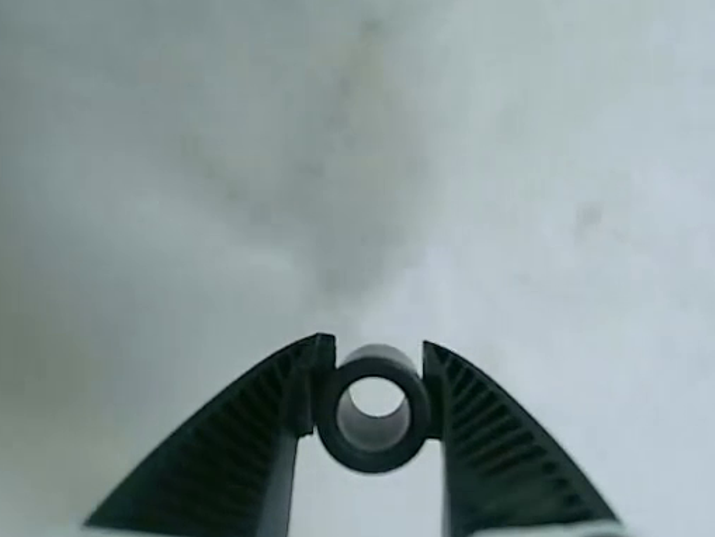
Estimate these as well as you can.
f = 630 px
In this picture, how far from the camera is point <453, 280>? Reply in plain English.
In camera coordinates, point <453, 280> has a depth of 14.0 centimeters.
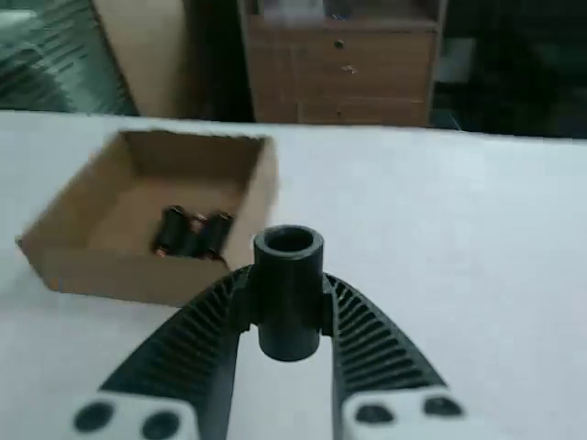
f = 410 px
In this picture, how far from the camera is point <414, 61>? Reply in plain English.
In camera coordinates, point <414, 61> has a depth of 156.8 centimeters.
